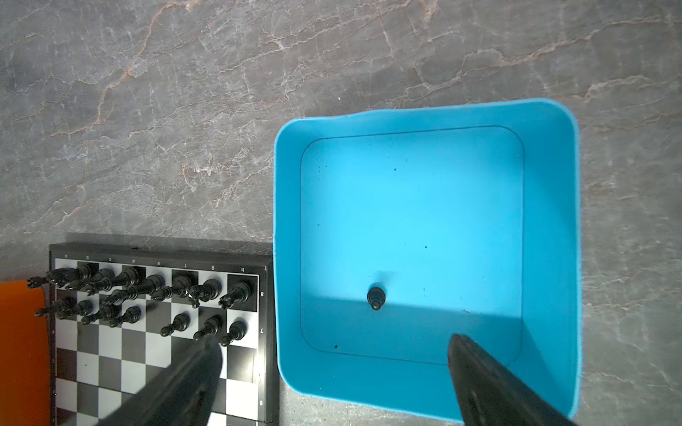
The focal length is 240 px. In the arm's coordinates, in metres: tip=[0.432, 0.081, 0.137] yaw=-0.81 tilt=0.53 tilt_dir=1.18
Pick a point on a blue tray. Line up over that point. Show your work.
Blue tray: at (546, 221)
Where the gripper would land: (362, 275)
Offset right in the picture ≈ 0.125 m
Offset up in the picture ≈ 0.046 m
Picture right, in the arm's axes = (cos(yaw), sin(yaw)) = (cos(-0.81), sin(-0.81)) = (0.689, -0.724)
Picture up, in the arm's axes = (-sin(yaw), cos(yaw)) = (0.724, 0.689)
Move = offset right × picture right + offset up × picture up = 0.125 × (0.689, -0.724) + 0.046 × (0.724, 0.689) = (0.119, -0.059) m
Goal = tip + move = (0.432, 0.081) + (0.119, -0.059) = (0.551, 0.022) m
Distance to move = √(0.119² + (-0.059)²) = 0.133 m
Already lined up (within 0.02 m)? 0.133 ≥ 0.02, so no
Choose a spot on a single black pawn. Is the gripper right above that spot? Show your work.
Single black pawn: at (375, 296)
Where the gripper would land: (362, 275)
Offset right in the picture ≈ 0.012 m
Offset up in the picture ≈ -0.014 m
Picture right, in the arm's axes = (cos(yaw), sin(yaw)) = (cos(-0.81), sin(-0.81)) = (0.689, -0.724)
Picture up, in the arm's axes = (-sin(yaw), cos(yaw)) = (0.724, 0.689)
Move = offset right × picture right + offset up × picture up = 0.012 × (0.689, -0.724) + (-0.014) × (0.724, 0.689) = (-0.002, -0.018) m
Goal = tip + move = (0.432, 0.081) + (-0.002, -0.018) = (0.430, 0.063) m
Distance to move = √((-0.002)² + (-0.018)²) = 0.018 m
Lined up (within 0.02 m)? 0.018 < 0.02, so yes
